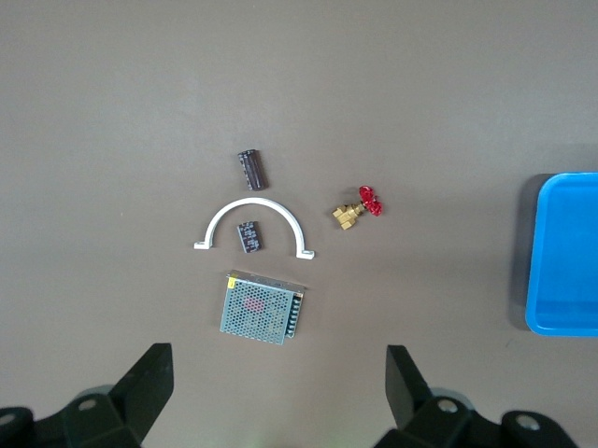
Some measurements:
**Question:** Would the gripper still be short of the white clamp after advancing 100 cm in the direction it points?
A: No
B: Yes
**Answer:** A

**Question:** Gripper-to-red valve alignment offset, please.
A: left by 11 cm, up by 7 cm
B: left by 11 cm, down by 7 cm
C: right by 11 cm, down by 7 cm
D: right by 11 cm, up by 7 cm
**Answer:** D

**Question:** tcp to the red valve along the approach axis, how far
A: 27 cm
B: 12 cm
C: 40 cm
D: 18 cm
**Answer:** C

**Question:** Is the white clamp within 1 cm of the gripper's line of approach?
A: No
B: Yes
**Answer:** A

